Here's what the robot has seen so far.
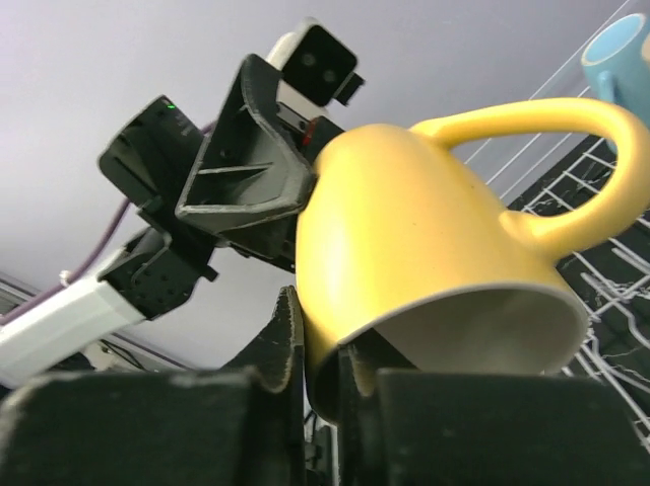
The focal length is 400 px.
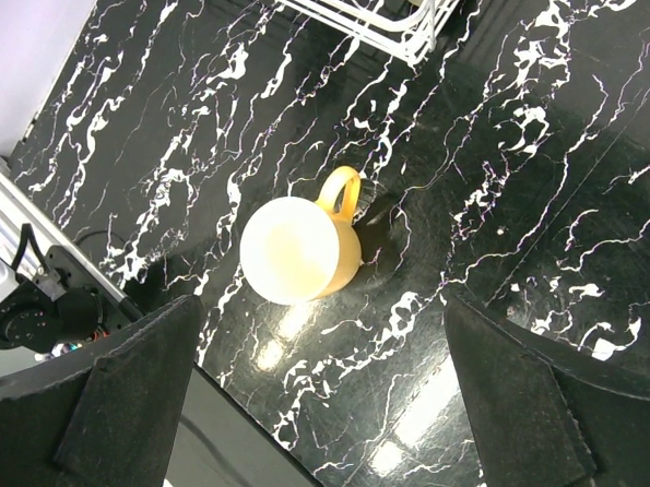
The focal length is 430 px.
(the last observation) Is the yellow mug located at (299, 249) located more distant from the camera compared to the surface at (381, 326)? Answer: No
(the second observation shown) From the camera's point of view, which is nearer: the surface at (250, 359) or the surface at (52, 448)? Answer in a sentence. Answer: The surface at (52, 448) sits closer.
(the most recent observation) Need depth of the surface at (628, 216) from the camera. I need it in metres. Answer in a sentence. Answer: The camera is 0.333 m from the surface at (628, 216).
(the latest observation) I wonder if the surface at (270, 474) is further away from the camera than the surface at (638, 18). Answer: Yes
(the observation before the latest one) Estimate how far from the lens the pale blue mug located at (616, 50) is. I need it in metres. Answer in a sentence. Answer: Its depth is about 0.362 m.
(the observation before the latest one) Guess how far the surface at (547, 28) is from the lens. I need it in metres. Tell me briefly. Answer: Looks like 0.511 m.
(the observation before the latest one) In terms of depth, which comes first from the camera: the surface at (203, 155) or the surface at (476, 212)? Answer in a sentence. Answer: Pretty sure it's the surface at (476, 212).
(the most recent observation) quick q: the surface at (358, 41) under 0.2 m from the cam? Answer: No
